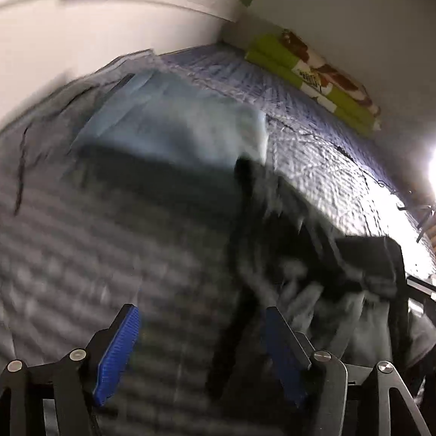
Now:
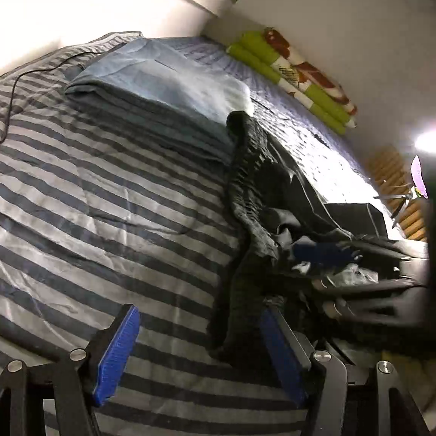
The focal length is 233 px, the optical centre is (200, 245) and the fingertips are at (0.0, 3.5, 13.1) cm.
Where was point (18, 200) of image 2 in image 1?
[41, 275]
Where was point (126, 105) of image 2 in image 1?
[131, 159]
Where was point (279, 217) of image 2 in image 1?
[281, 273]
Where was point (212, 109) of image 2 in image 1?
[221, 152]
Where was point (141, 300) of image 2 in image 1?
[149, 356]
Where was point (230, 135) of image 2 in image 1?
[239, 184]
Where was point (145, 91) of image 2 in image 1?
[148, 143]
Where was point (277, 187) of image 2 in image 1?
[284, 237]
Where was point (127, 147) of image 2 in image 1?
[137, 204]
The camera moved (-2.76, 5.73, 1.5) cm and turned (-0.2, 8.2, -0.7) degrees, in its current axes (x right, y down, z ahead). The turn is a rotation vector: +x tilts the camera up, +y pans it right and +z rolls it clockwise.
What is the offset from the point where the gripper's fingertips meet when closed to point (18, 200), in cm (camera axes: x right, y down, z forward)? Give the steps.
Same point in image 1: (41, 275)
Lens distortion: too large to triangulate
Depth by eye ≈ 13.8 cm
Right of the camera ≈ -14.2 cm
Down from the camera ≈ -3.4 cm
Offset = (right, down, depth) - fingertips = (-14.2, -3.4, 13.8) - (0.0, 3.5, 13.1) = (-14.2, -6.9, 0.7) cm
Would the fingertips close on that exact spot? no
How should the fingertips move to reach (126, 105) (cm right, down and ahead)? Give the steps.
Same point in image 1: (131, 159)
Lens distortion: too large to triangulate
Depth by eye ≈ 21.0 cm
Right of the camera ≈ -8.0 cm
Down from the camera ≈ -15.1 cm
Offset = (right, down, depth) - fingertips = (-8.0, -15.1, 21.0) - (0.0, 3.5, 13.1) = (-8.0, -18.6, 7.9) cm
Would the fingertips close on that exact spot? no
